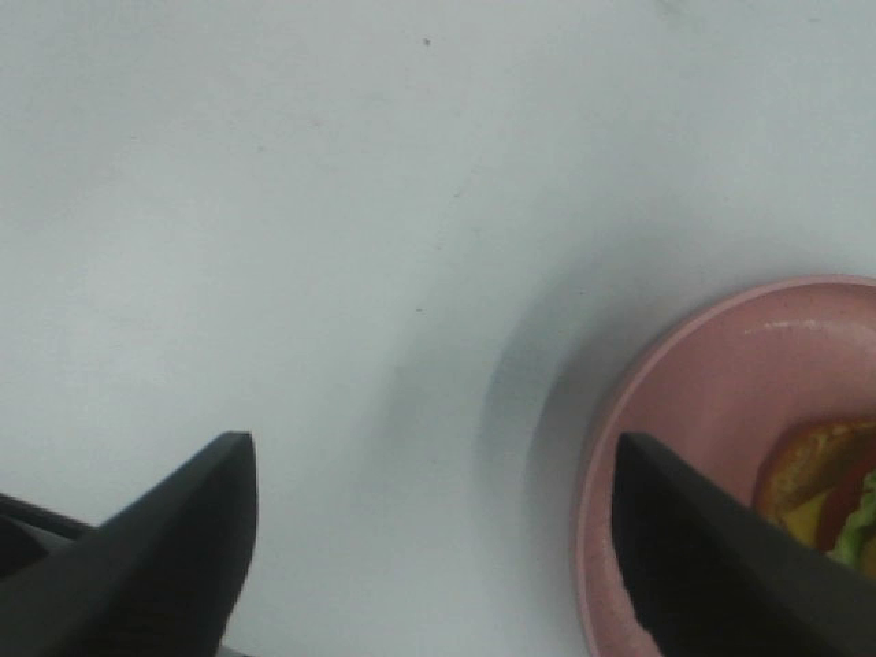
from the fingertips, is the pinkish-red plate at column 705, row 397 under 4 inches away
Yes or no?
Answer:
no
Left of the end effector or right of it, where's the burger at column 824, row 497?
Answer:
right
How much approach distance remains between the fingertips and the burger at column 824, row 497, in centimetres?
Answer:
9.2
